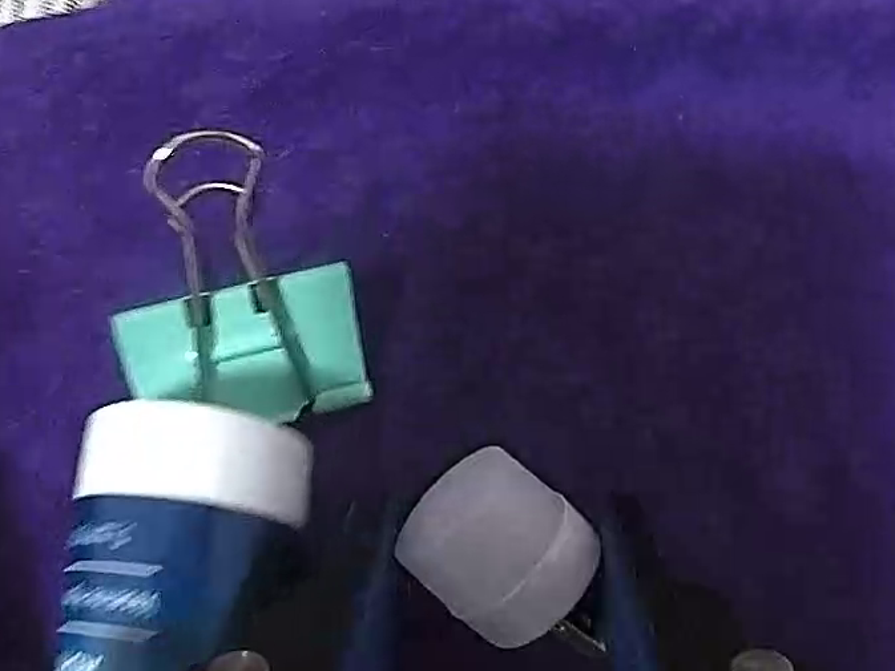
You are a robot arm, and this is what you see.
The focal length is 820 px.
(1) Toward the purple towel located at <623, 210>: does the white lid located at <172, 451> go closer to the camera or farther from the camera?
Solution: farther
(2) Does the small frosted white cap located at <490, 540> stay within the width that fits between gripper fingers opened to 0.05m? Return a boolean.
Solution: true
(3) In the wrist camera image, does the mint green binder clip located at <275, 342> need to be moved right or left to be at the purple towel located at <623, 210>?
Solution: right
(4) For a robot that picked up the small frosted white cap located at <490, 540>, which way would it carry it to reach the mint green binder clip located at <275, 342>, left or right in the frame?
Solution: left
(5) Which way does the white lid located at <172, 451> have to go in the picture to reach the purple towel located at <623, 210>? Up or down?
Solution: up
